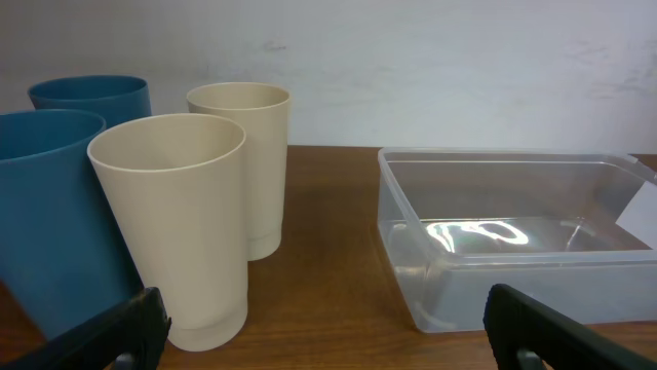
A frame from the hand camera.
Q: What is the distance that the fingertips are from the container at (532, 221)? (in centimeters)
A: 44.7
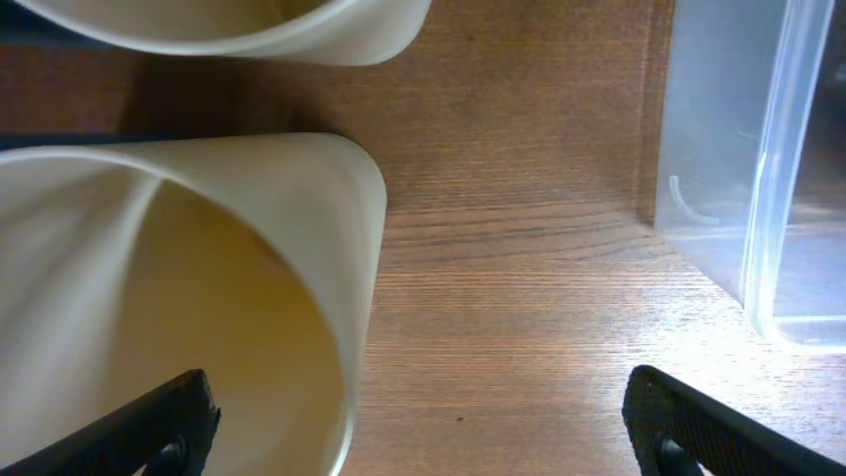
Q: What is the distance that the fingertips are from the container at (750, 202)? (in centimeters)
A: 12.7
